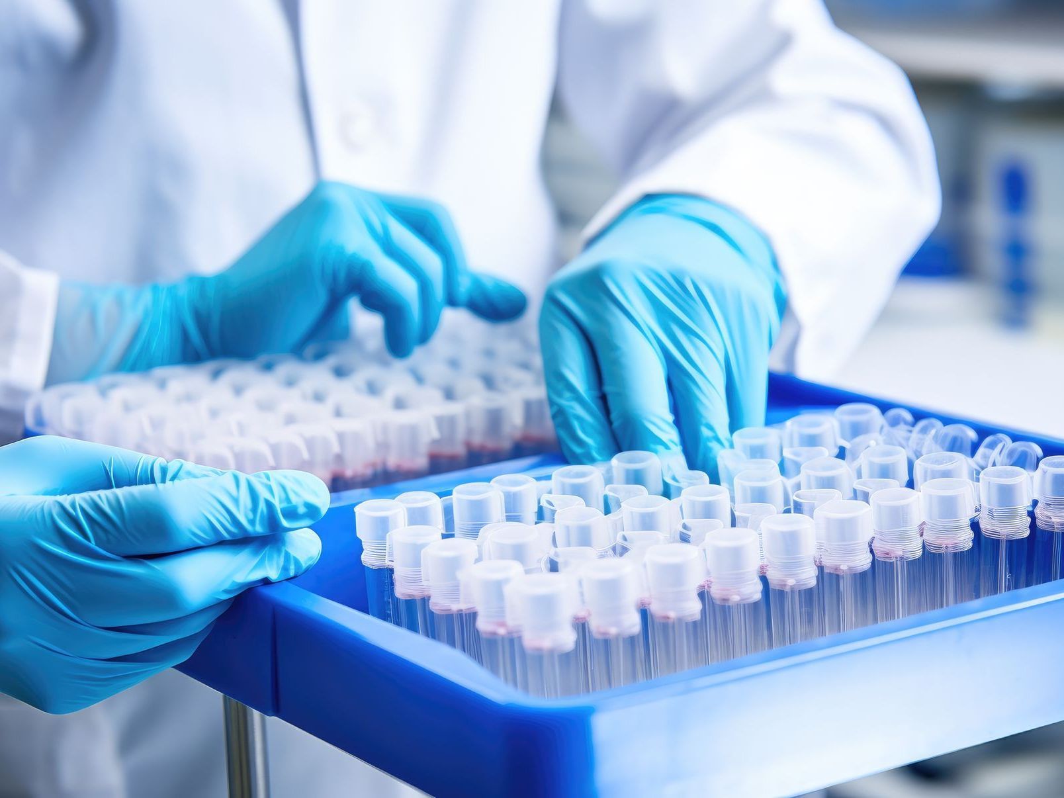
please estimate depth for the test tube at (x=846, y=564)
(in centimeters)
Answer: 61.2 cm
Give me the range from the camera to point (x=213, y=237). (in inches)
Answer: 37.6 in
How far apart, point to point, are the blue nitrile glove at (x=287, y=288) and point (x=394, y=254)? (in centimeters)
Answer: 5.5 cm
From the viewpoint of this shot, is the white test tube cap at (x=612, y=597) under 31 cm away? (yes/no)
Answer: no
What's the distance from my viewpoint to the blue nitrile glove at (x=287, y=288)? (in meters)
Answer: 0.859 m
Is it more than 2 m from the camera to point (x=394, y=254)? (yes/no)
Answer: no
